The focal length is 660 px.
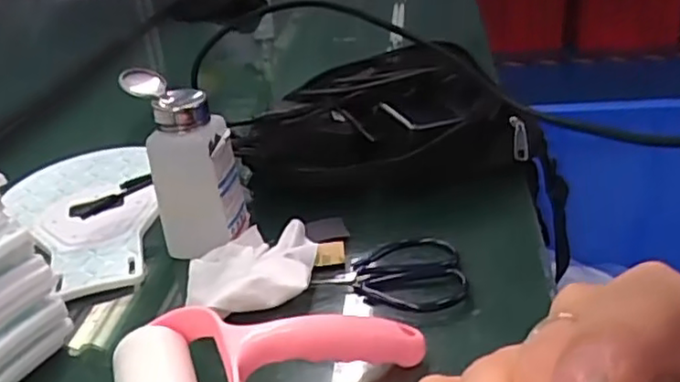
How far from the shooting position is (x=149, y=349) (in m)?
0.38

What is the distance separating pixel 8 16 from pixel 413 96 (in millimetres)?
1250

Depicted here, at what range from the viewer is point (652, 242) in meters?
0.94

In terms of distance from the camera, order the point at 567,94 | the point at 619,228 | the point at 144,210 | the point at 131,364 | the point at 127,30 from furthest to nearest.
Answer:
the point at 567,94, the point at 127,30, the point at 619,228, the point at 144,210, the point at 131,364

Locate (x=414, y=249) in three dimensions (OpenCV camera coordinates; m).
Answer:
(0.057, 0.045, 0.498)

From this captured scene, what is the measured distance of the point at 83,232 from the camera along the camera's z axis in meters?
0.56

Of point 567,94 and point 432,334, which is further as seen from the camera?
point 567,94

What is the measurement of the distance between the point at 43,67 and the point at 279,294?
1.43 metres

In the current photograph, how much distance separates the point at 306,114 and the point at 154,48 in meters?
0.97

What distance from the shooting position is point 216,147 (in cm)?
47.9

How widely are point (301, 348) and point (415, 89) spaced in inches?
12.18

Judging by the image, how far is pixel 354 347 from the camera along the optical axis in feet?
1.22

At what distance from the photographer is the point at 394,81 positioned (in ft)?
1.92

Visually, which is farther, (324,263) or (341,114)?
(341,114)

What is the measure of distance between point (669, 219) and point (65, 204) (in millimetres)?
797

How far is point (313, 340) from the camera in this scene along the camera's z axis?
1.188 feet

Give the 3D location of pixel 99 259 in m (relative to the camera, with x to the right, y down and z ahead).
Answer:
(-0.192, 0.055, 0.521)

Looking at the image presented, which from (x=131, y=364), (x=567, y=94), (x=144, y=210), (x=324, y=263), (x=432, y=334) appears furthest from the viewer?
(x=567, y=94)

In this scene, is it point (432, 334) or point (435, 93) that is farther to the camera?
point (435, 93)

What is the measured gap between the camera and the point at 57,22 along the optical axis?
145.5 centimetres

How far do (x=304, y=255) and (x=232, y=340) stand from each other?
0.418 feet

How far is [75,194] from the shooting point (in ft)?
2.06

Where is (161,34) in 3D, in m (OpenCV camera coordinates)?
(-0.373, -0.328, 1.370)
